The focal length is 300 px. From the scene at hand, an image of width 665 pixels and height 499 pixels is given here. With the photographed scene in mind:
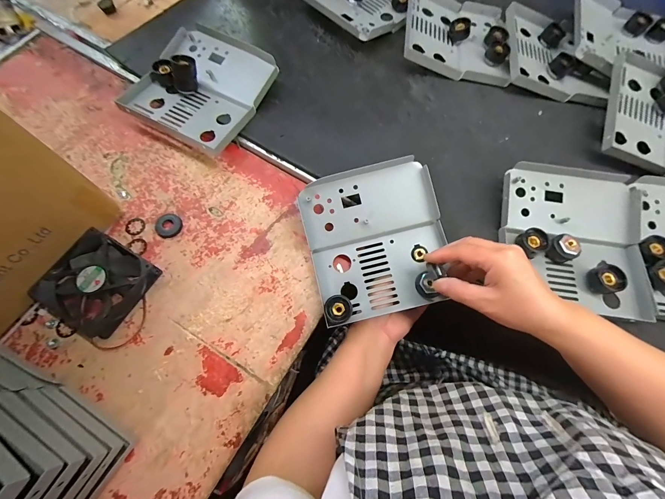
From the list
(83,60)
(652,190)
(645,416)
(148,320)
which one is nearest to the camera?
(645,416)

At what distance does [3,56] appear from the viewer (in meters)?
0.47

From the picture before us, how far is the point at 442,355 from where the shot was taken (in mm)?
520

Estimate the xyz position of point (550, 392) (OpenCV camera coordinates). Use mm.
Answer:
(333, 219, 462)

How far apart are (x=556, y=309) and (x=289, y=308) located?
25.8 centimetres

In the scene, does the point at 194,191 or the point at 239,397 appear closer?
the point at 239,397

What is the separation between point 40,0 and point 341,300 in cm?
71.8

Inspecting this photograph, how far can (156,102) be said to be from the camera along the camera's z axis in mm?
419

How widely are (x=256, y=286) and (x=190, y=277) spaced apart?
0.253 feet

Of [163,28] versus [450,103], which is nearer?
[450,103]

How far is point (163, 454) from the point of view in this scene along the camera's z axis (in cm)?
29.9

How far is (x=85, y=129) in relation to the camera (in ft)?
1.39

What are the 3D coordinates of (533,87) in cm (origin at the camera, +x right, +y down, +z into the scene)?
(28.8, -23.2, 43.2)

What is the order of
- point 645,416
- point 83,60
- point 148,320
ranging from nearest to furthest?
point 645,416 < point 148,320 < point 83,60

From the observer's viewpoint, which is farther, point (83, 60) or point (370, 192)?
point (83, 60)

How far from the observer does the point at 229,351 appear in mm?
329

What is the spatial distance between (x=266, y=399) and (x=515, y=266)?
276 millimetres

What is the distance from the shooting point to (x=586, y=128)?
1.402 ft

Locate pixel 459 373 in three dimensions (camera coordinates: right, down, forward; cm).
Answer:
(19.6, 19.1, 46.6)

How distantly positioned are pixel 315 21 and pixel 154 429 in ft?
2.03

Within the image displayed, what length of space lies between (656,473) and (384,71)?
50.7 centimetres

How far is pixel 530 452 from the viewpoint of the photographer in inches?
8.40

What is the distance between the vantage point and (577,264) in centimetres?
35.4
